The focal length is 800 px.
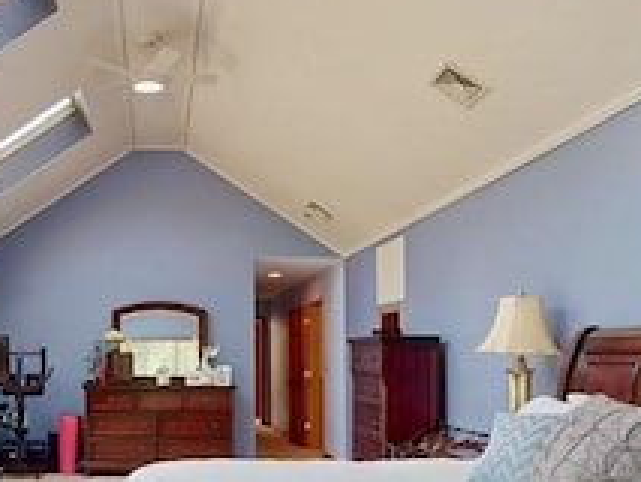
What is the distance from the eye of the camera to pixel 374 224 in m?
7.05

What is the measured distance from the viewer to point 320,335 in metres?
9.26

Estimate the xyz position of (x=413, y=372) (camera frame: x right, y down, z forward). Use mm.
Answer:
(566, 885, 5470)

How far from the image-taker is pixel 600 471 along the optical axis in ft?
7.60

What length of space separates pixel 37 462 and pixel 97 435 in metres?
0.74

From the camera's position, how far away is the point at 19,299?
7.85 metres

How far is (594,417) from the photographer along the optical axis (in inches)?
101

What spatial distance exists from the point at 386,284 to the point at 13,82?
137 inches

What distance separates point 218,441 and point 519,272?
3.84 m

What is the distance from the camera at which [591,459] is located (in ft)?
7.74

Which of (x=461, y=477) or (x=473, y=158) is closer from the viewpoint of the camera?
(x=461, y=477)

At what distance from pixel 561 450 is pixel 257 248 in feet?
20.1

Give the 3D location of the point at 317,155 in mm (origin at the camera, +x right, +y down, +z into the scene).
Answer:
(-86, -608, 6251)

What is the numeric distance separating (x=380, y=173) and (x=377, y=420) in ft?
5.64

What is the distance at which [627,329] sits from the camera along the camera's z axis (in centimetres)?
356

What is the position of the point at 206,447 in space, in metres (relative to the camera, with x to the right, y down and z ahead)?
(-1.12, 1.98, 7.47)

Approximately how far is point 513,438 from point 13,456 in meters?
5.81

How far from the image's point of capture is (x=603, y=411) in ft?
8.46

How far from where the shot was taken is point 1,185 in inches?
264
